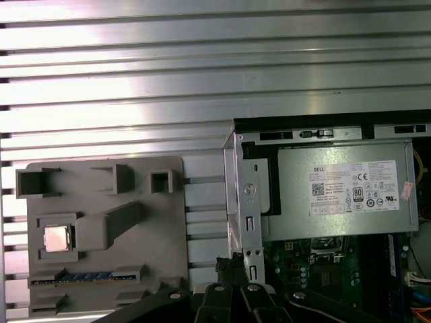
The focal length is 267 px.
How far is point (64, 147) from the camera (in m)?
0.380
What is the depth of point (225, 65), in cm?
38.9
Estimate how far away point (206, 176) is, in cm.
38.2
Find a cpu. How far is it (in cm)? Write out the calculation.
Location: (58, 239)
Endpoints: (44, 239), (69, 239)
Apparent span = 69 - 44 = 25 px
Real span: about 3.4 cm
Depth = focal length * real span / apparent span = 267 * 3.4 / 25 = 36.3 cm
